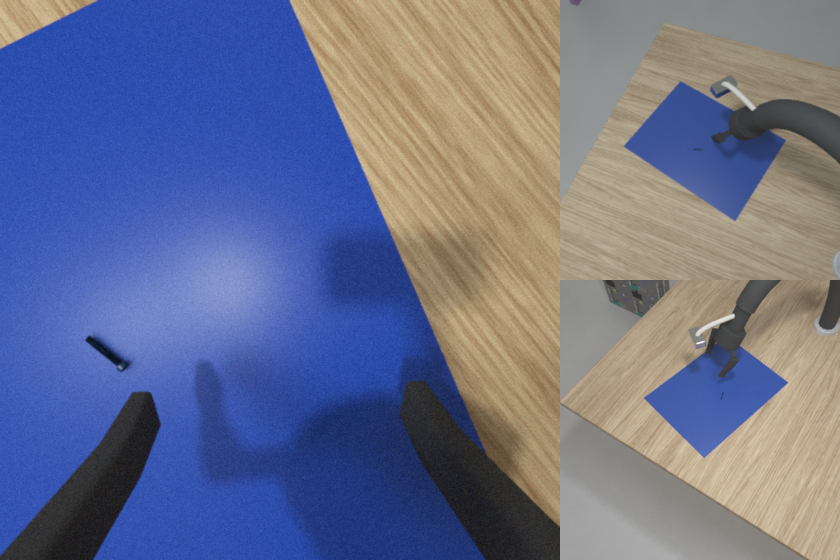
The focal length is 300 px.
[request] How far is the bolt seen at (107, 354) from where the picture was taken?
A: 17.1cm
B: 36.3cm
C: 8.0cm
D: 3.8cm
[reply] A: 17.1cm
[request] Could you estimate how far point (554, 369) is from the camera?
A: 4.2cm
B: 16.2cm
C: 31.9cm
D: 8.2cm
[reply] B: 16.2cm
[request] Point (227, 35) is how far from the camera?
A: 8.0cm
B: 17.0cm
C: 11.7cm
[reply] B: 17.0cm
